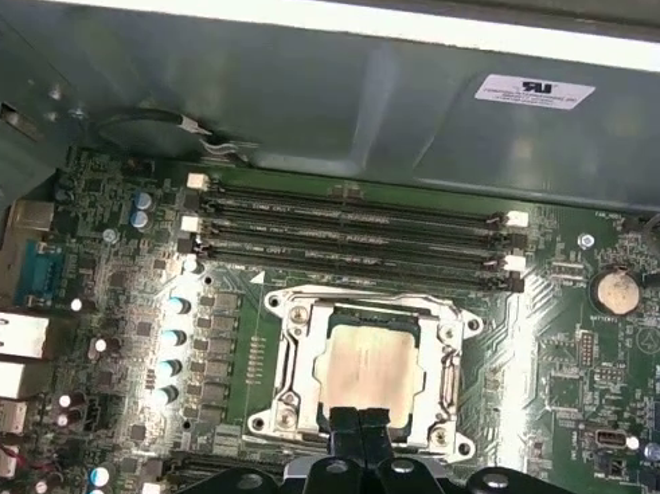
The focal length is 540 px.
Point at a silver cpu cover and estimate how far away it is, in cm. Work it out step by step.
Pixel: (360, 349)
Endpoints: (278, 358), (458, 381)
Size in the image = sqrt((458 - 278)^2 + (381 - 358)^2) = 181 px
Real size ≈ 8.2 cm
Distance from the camera = focal length * real size / size in the image = 540 * 8.2 / 181 = 24.5 cm
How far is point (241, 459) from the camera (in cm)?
23.8
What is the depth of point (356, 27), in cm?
11.3
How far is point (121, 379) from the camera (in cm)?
24.4
